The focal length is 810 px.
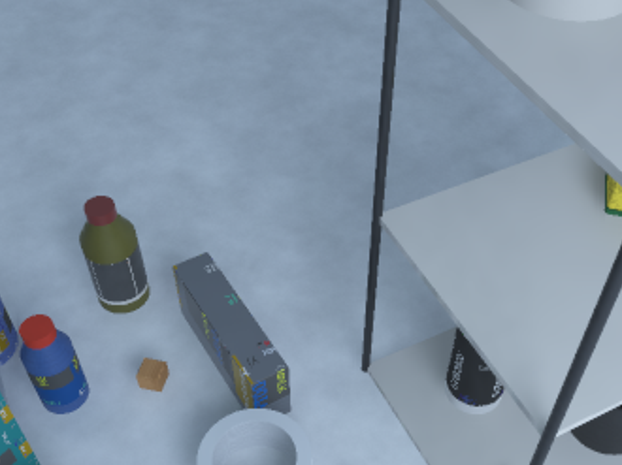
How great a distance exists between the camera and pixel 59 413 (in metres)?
0.81

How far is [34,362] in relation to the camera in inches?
29.59

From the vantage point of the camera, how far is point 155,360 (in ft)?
2.71

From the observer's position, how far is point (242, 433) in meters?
0.76

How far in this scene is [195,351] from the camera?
2.825ft

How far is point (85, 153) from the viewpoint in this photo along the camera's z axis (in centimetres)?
108.1

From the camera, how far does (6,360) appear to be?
846 millimetres
